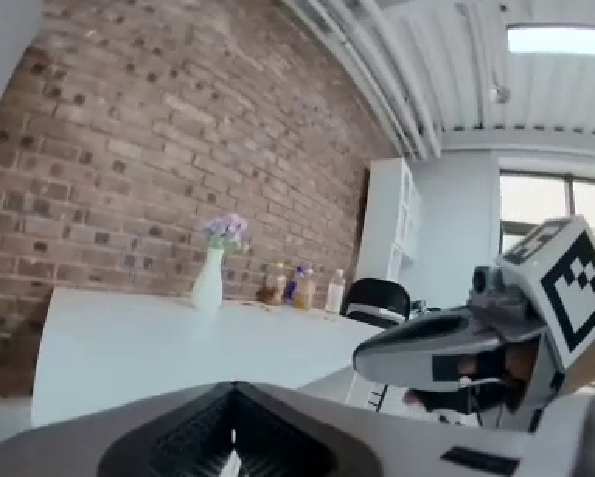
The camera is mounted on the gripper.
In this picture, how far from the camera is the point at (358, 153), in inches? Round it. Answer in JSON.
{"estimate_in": 75}
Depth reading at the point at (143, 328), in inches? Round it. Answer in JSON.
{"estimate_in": 16}
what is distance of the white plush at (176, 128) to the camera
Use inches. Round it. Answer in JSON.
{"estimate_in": null}
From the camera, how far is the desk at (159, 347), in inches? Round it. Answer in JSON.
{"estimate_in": 13}
